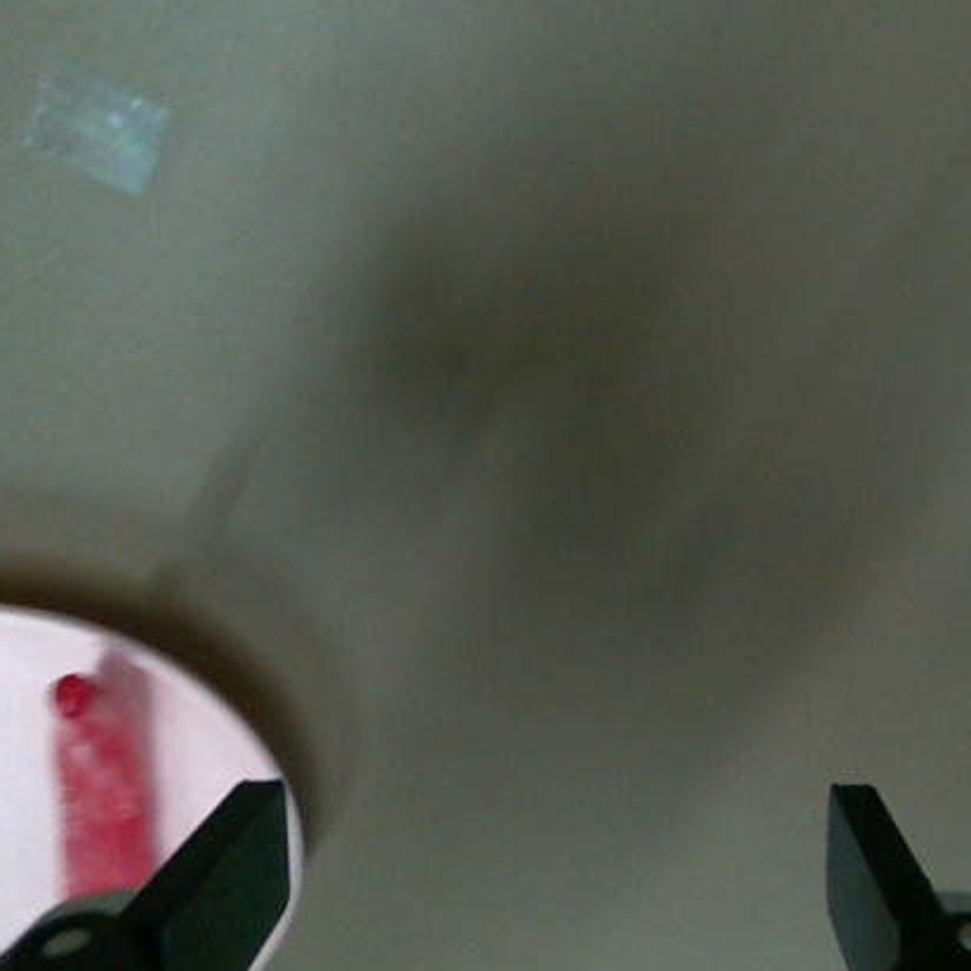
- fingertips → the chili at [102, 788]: 21.2cm
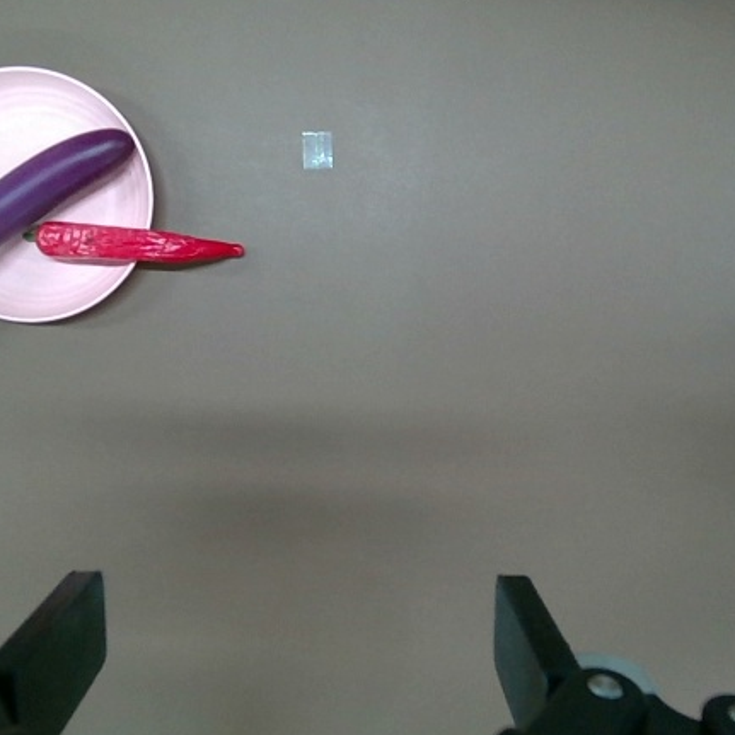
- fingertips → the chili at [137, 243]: 40.6cm
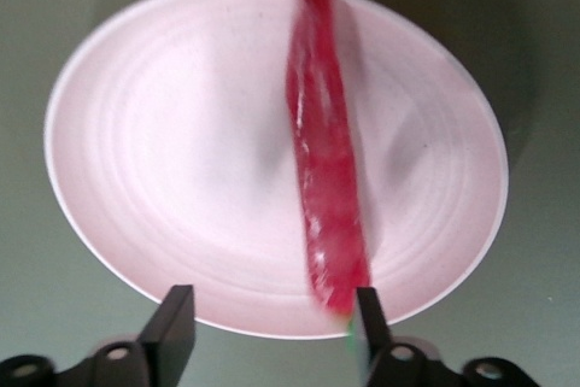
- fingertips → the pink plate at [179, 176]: 9.0cm
